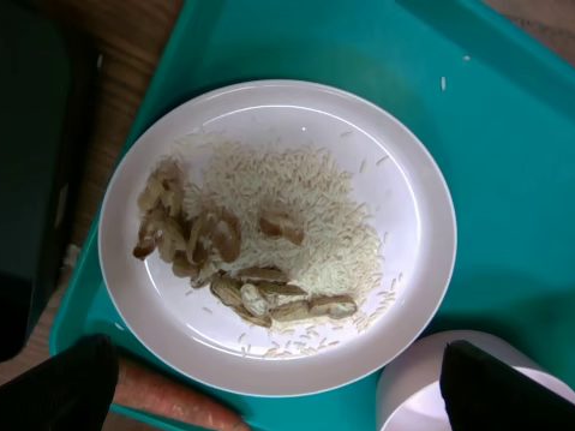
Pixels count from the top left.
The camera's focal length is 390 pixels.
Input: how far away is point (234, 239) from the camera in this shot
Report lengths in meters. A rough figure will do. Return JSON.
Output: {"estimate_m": 0.20}
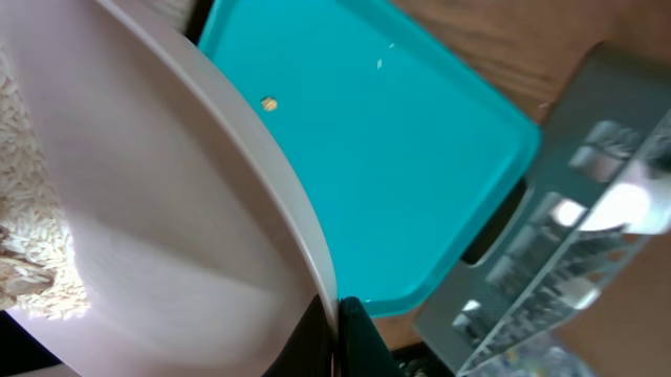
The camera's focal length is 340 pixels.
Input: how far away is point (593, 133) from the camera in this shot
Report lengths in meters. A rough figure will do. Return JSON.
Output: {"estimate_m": 0.38}
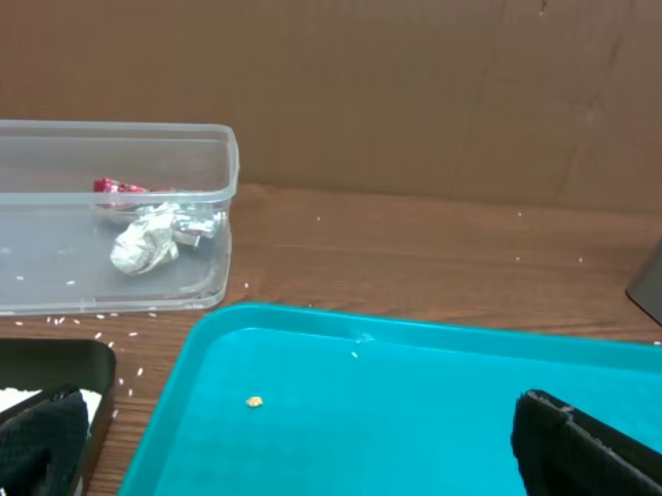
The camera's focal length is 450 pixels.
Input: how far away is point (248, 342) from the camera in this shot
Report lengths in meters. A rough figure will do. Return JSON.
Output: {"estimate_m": 0.34}
